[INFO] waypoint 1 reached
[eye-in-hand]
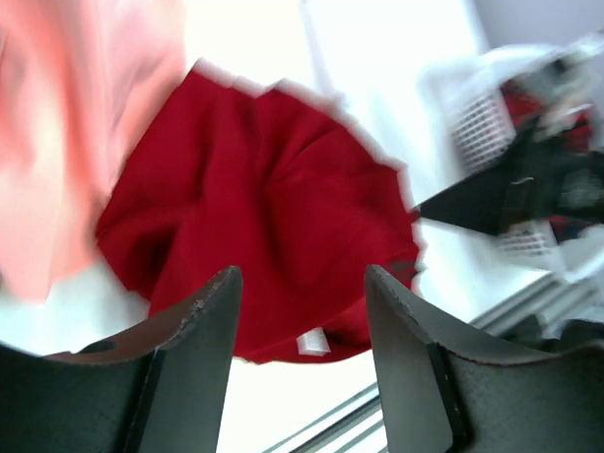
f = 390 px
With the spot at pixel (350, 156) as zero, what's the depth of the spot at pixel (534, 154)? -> -15.2 cm.
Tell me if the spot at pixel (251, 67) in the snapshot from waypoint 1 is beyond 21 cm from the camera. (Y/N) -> Y.
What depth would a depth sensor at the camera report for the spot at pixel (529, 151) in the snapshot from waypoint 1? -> 30.3 cm.
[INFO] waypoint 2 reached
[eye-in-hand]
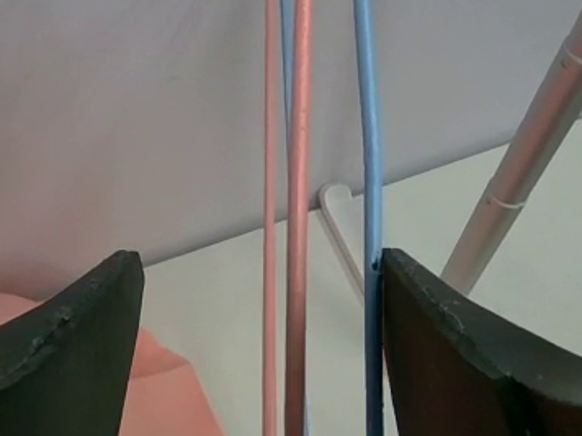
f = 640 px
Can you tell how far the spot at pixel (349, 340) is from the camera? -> 58.5 cm.
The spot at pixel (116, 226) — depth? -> 54.8 cm.
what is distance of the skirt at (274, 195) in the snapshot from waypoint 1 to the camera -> 37.3 cm.
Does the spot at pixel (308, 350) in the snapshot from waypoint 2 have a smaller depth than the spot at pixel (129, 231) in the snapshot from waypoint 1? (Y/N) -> N.
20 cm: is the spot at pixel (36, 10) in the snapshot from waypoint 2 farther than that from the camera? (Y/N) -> Y.
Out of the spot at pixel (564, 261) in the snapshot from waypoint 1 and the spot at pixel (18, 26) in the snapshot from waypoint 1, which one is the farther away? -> The spot at pixel (564, 261) in the snapshot from waypoint 1.
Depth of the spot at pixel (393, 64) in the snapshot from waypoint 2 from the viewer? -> 54.5 cm.
